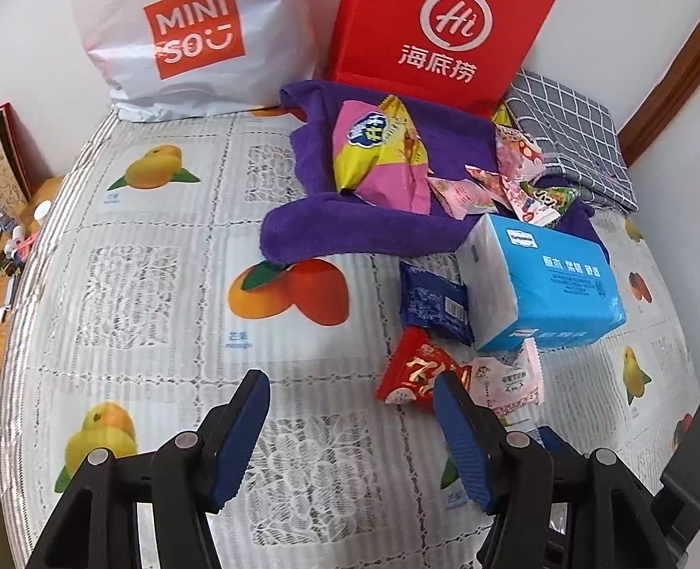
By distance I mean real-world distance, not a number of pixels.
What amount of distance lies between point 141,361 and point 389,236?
0.630ft

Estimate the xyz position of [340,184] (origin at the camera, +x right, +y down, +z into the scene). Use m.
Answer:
(-0.007, -0.078, 0.242)

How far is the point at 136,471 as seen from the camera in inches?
2.38

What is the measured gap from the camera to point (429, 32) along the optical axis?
0.875 ft

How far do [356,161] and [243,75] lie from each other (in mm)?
162

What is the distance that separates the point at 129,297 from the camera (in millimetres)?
184

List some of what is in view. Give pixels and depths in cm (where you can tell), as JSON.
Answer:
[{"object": "red paper bag", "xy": [441, 18]}, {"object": "purple towel", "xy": [357, 228], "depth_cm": 22.6}, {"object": "red packet", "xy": [420, 370], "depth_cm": 18.4}, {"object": "white MINISO bag", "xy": [189, 23]}, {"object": "large pink-yellow bag", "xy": [378, 155], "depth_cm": 23.4}, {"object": "blue tissue pack", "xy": [546, 286], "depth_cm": 19.5}]

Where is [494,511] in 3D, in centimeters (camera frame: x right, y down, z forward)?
(3.4, 5.3, 5.7)

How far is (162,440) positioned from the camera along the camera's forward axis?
0.484ft

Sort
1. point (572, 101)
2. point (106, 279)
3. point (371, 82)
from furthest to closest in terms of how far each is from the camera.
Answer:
point (572, 101), point (371, 82), point (106, 279)

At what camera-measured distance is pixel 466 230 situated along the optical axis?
0.241 m

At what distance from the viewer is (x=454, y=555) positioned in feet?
0.471

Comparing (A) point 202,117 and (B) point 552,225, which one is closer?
(B) point 552,225

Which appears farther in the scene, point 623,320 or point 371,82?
point 371,82

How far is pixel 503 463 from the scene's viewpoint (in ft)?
0.215

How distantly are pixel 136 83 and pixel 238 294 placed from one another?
257 millimetres

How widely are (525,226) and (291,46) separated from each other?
0.280 metres

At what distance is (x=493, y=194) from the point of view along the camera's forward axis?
1.020 ft
